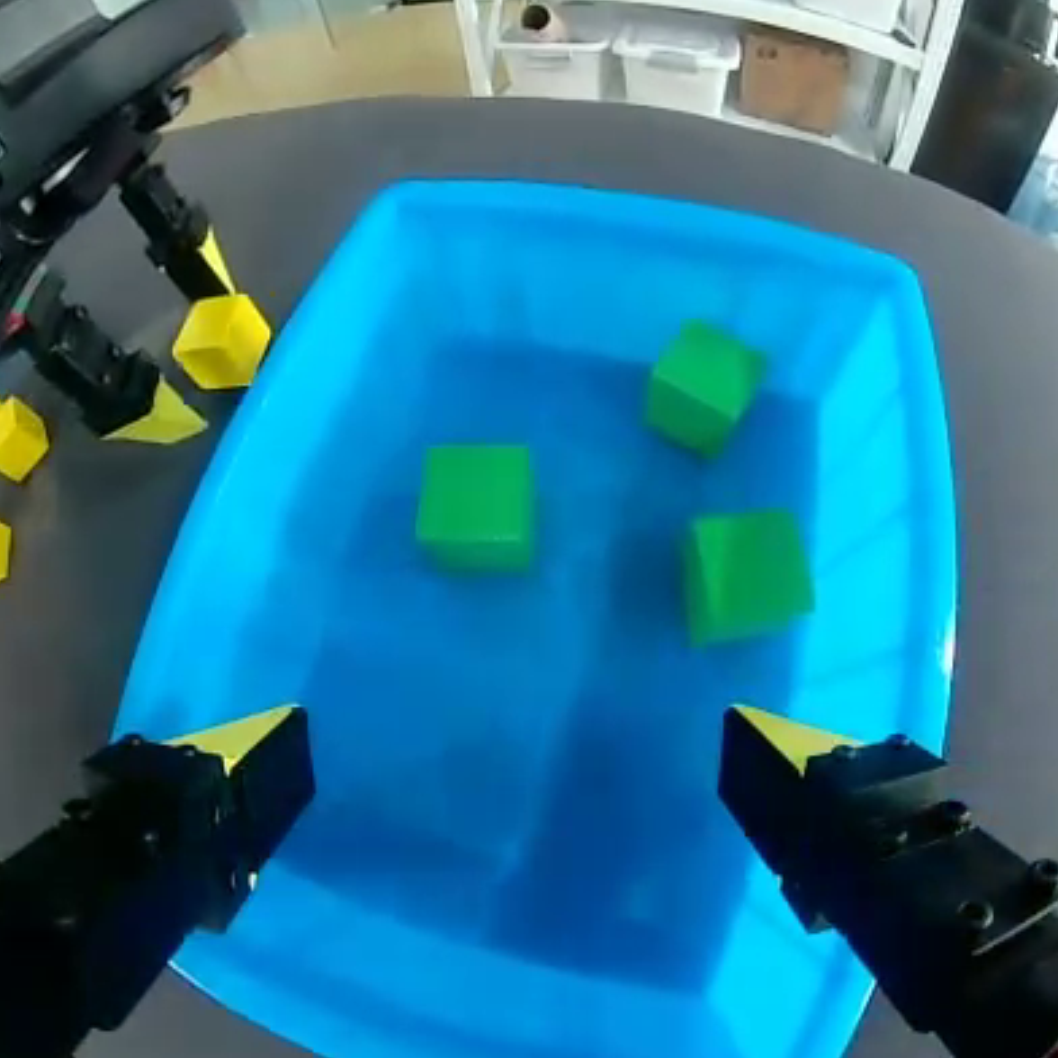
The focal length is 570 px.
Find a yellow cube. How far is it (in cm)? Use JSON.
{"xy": [222, 344], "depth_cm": 20.2}
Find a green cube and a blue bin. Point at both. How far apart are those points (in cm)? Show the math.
Green cube: pixel (479, 495), depth ≈ 15.4 cm
Blue bin: pixel (514, 919), depth ≈ 13.7 cm
Difference across the image ≈ 12.4 cm
Depth difference = 15.4 - 13.7 = 1.7 cm
Distance = √(difference across the image² + depth difference²) = √(12.4² + 1.7²) = 12.5 cm
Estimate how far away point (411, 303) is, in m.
0.188
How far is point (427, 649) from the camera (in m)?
0.170
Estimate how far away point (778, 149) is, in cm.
26.3
